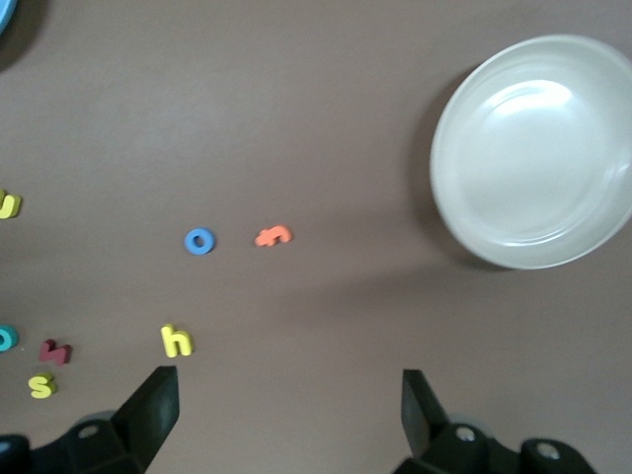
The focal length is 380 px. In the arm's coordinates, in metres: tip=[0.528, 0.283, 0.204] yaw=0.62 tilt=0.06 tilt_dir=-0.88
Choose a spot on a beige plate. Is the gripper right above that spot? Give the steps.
Beige plate: pixel (533, 148)
Spot straight below the gripper: (304, 262)
Offset right in the picture ~ 0.213 m
Offset up in the picture ~ 0.104 m
Picture right, in the arm's axes = (cos(yaw), sin(yaw)) = (cos(0.62), sin(0.62)) = (0.814, 0.581)
Picture up, in the arm's axes = (-sin(yaw), cos(yaw)) = (-0.581, 0.814)
Move = offset right * picture right + offset up * picture up = 0.213 * (0.814, 0.581) + 0.104 * (-0.581, 0.814) = (0.113, 0.208) m
New position = tip + move = (0.528, 0.283) + (0.113, 0.208) = (0.641, 0.491) m
Distance to move = sqrt(0.113**2 + 0.208**2) = 0.237 m
Lined up (within 0.02 m)? 0.237 >= 0.02, so no
